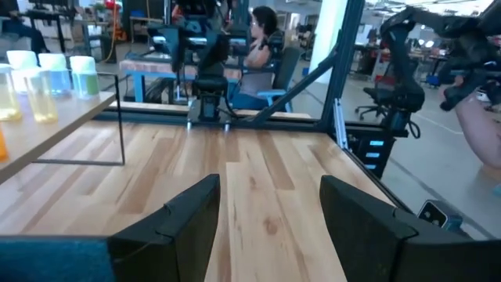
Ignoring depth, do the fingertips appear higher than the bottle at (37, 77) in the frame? No.
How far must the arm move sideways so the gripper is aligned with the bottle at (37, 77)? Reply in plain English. 25.7 centimeters left.
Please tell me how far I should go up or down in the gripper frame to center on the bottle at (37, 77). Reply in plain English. The up/down move of the end effector in its own frame that lines it up with the bottle at (37, 77) is 2.8 centimeters up.
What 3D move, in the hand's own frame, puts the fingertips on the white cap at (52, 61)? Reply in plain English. Go 31.4 centimeters left, 4.2 centimeters up and 30.2 centimeters forward.
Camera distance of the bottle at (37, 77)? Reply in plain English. That's 28.8 centimeters.
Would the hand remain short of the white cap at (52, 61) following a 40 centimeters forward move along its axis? no
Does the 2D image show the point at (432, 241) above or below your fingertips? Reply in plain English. In the 2D image, the point at (432, 241) is below the fingertips.
